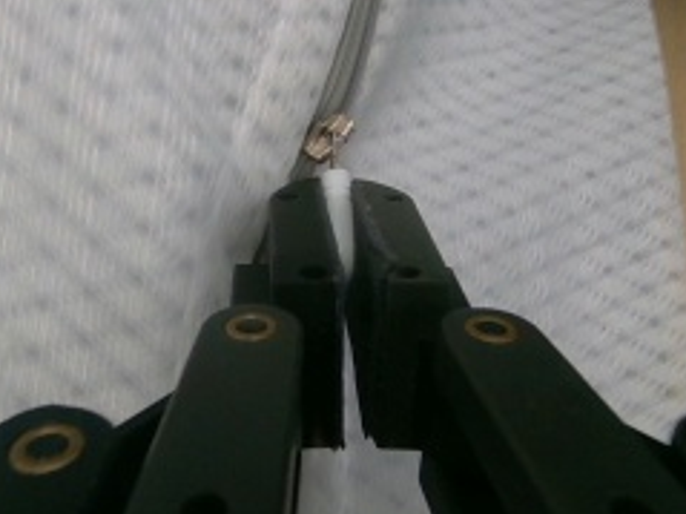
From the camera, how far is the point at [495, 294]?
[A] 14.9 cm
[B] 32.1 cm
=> [A] 14.9 cm
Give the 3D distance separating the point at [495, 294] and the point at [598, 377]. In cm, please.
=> 3.0 cm
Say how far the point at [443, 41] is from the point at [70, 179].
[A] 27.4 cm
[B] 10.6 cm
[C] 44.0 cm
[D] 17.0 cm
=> [B] 10.6 cm
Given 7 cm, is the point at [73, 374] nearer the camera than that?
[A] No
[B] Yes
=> [A] No
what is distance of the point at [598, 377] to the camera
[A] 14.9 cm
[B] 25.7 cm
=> [A] 14.9 cm
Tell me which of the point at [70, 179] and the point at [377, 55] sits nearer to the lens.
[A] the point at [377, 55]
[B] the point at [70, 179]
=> [B] the point at [70, 179]
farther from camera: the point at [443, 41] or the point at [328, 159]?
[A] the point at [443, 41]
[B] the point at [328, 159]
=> [A] the point at [443, 41]
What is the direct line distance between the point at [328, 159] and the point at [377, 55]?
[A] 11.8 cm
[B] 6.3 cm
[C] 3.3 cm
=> [C] 3.3 cm
